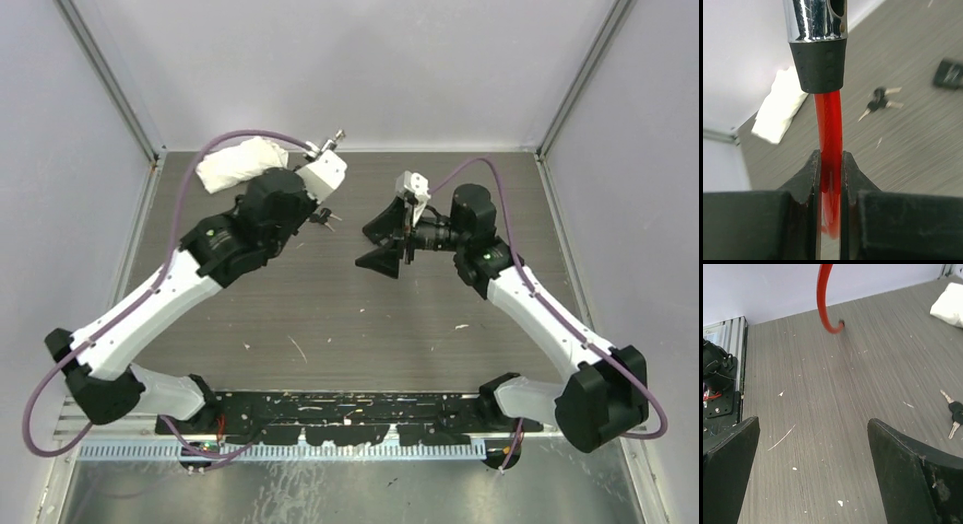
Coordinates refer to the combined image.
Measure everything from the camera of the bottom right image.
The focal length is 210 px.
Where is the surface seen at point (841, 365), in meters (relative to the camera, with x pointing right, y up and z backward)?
(0.021, 0.075, -0.553)

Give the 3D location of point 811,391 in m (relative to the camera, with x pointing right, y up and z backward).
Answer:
(-0.054, 0.006, -0.514)

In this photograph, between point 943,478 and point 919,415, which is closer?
point 943,478

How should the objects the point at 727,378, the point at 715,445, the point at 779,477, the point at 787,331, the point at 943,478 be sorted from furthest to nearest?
the point at 787,331
the point at 727,378
the point at 779,477
the point at 715,445
the point at 943,478

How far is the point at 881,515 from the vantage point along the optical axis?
351 mm

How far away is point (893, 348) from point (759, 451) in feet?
1.352

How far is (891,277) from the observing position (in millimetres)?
740

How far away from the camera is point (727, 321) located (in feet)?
2.405

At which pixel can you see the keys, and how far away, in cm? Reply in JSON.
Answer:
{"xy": [962, 417], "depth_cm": 42.9}

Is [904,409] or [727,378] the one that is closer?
[904,409]

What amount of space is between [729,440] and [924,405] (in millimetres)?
437

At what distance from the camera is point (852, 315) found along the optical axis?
0.666 m

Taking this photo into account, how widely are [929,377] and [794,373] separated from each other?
1.071ft

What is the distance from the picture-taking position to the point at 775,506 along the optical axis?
37.4 cm

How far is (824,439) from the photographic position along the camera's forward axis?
43.9cm

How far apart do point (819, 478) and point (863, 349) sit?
1.143 feet

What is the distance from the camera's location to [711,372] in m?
0.468

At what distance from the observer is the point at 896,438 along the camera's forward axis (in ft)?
0.343
